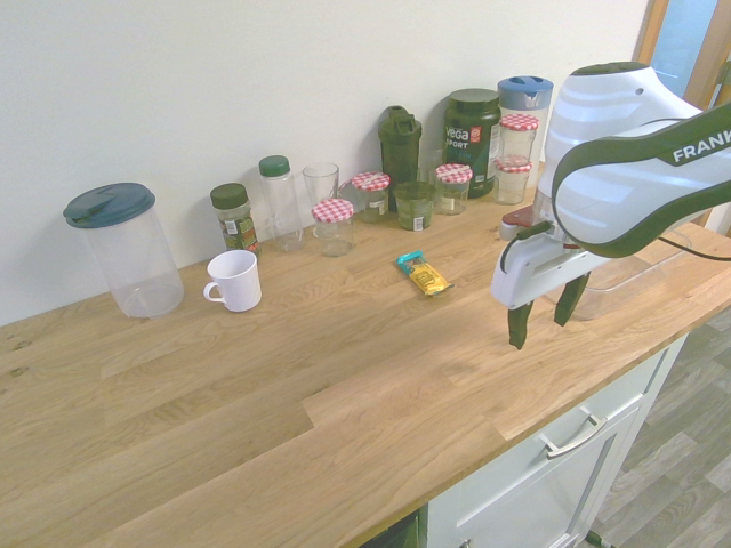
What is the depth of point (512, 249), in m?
0.49
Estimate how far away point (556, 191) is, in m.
0.39
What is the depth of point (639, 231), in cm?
34.0
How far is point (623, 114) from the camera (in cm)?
41.4
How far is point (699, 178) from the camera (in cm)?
30.2
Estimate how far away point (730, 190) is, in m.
0.29
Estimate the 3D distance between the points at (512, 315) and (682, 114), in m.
0.29
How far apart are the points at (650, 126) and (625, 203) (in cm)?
9.3
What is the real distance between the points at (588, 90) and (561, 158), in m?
0.07
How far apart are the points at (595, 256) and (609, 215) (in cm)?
24.1
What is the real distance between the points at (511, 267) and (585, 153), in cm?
16.6
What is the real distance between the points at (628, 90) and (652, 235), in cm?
15.2
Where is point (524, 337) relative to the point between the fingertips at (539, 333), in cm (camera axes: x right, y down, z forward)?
-3.6, -0.1, -4.1
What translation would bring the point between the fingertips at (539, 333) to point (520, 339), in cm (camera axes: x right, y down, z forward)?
-4.0, 0.3, -3.7
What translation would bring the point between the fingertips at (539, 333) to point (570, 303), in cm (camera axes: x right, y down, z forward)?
3.7, -4.4, -1.4
